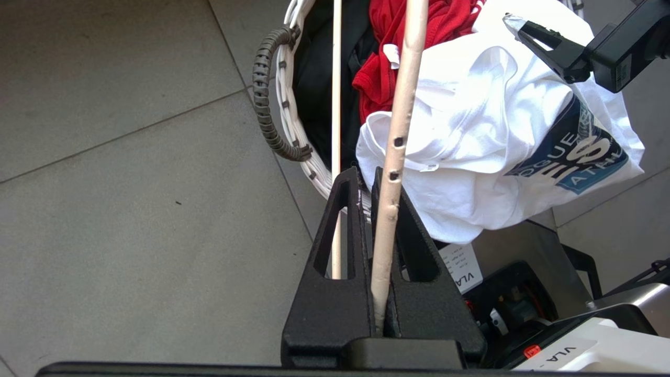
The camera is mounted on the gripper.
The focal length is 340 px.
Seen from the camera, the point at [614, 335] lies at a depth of 37 cm.
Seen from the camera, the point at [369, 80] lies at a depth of 35 cm.
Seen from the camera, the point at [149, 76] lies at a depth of 59 cm.
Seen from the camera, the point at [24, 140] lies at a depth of 56 cm.
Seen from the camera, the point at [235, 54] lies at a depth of 63 cm.
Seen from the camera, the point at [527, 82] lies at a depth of 28 cm.
